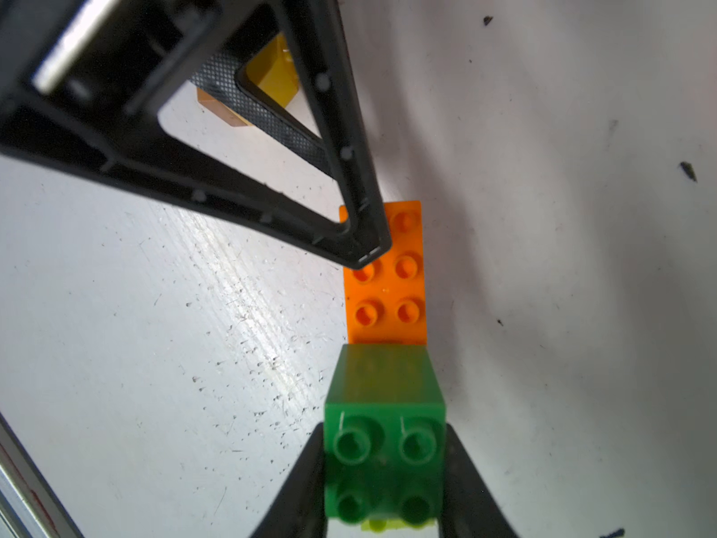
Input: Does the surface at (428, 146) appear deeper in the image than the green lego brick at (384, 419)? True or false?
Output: true
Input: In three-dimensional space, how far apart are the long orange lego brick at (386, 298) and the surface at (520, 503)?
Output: about 177 mm
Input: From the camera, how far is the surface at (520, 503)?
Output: about 184 mm
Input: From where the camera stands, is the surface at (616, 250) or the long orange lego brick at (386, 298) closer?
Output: the long orange lego brick at (386, 298)
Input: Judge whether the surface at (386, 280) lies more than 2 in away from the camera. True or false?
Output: true
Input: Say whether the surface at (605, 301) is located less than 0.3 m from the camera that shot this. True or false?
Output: true
